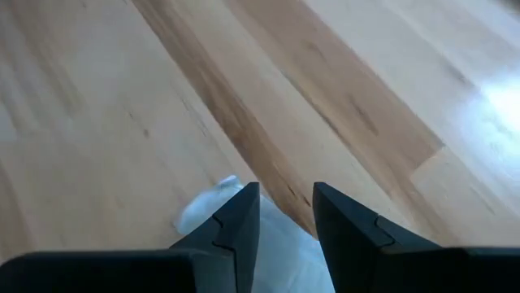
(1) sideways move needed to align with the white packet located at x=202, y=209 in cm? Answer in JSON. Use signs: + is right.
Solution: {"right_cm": -3.8}
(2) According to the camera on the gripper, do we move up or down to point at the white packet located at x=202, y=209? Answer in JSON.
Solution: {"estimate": "down"}
